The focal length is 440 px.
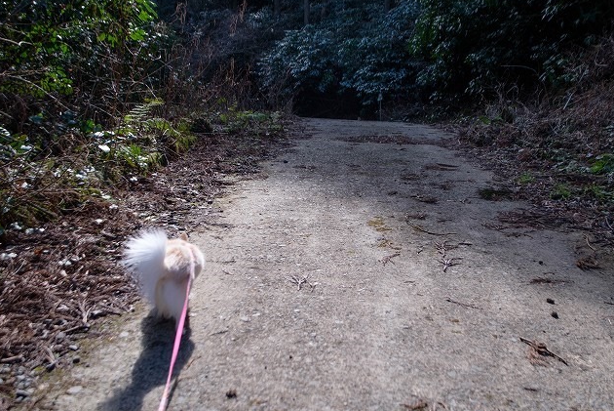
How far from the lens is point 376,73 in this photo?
59.6 feet

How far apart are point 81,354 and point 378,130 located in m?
9.63

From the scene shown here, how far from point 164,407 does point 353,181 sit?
4150 millimetres

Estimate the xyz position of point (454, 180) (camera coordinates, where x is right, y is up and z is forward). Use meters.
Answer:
(1.94, 0.33, 5.67)

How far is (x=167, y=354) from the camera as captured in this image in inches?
89.3

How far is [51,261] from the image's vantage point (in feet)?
10.1

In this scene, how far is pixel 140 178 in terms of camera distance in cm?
499

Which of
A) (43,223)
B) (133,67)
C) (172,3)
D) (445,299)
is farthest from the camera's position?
(172,3)

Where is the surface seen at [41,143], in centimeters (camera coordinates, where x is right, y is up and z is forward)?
(-280, 65, 481)

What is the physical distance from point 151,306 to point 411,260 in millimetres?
1825

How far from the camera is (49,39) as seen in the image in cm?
476

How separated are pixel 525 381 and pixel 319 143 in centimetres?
706

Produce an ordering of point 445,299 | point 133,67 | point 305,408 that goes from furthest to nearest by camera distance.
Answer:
point 133,67 → point 445,299 → point 305,408

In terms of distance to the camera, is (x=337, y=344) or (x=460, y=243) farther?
(x=460, y=243)

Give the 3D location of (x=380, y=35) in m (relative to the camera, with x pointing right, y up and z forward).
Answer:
(3.20, 7.34, 18.65)

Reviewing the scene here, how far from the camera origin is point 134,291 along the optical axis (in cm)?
287

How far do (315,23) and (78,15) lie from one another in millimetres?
20147

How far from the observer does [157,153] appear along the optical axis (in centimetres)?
560

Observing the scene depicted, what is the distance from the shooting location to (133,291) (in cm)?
287

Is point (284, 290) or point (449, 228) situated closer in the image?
point (284, 290)

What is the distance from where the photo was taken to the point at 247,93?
523 inches

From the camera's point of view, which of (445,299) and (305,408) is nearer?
(305,408)

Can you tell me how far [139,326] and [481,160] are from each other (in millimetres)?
5912
